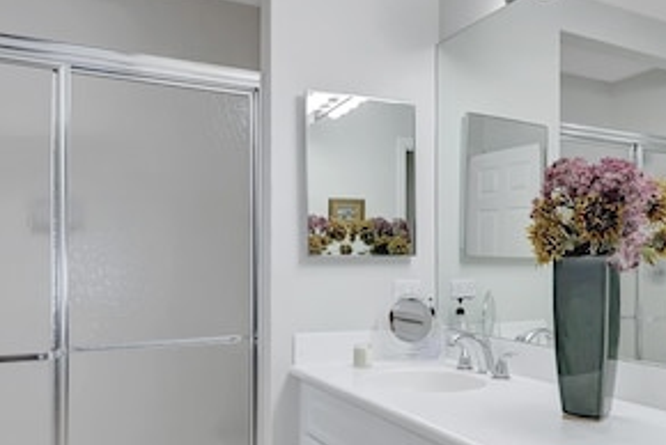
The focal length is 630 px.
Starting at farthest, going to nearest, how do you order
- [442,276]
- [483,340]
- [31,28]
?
[31,28] > [442,276] > [483,340]

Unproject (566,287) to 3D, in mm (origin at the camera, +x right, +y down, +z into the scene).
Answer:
(533, 148, 1353)

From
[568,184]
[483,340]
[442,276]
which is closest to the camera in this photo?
[568,184]

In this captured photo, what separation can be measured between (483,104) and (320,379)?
1.08m

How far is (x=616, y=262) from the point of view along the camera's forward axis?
1270 millimetres

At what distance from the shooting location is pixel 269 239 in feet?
7.26

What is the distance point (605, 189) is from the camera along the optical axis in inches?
50.6

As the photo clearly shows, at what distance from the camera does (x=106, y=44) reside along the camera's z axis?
116 inches

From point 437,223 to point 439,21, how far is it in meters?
0.78

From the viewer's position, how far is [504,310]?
2.05 metres

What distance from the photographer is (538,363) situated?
6.04ft

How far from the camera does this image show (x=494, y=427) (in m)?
1.27

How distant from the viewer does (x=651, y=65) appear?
1.52 meters

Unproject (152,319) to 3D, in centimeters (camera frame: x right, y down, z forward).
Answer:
(-57, 34, 228)

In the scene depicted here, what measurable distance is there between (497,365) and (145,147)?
1.38 m

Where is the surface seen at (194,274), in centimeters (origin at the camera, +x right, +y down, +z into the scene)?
(-45, 19, 234)

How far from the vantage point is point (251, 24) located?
10.4ft

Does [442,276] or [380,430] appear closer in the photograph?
[380,430]

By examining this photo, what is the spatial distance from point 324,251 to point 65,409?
95cm

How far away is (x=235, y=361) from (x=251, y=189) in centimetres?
61

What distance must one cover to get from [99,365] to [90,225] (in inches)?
17.8

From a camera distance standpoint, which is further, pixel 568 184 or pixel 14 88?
pixel 14 88

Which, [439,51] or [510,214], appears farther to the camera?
[439,51]
